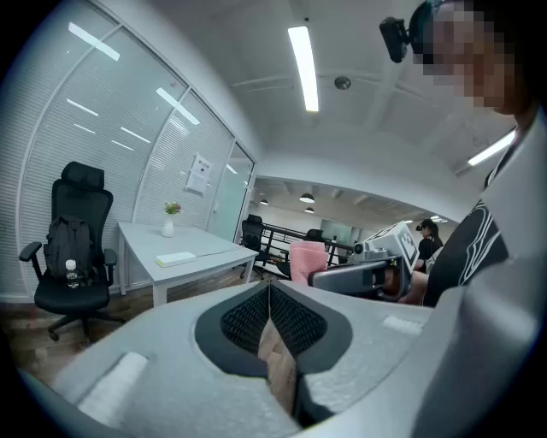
range to the surface at x=223, y=265 (m): 0.795
range to the surface at x=203, y=263 (m): 0.696
range to the surface at x=284, y=135 (m): 3.040
range to the surface at x=166, y=260 (m): 0.521
range to the surface at x=391, y=246 (m): 0.145
range to the surface at x=380, y=195 (m): 2.246
the surface at x=169, y=205 z-depth (m): 0.903
